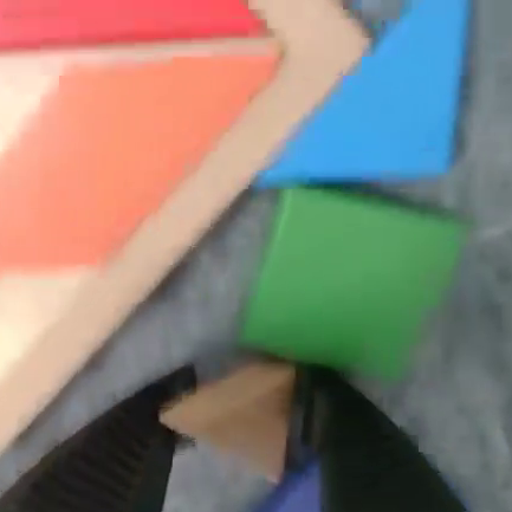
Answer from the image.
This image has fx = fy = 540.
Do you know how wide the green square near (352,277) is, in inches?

about 1.4 in

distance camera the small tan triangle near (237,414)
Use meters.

about 0.112 m

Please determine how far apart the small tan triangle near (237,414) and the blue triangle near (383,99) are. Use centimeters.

about 6.7 cm

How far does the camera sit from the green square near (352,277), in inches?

about 4.2 in

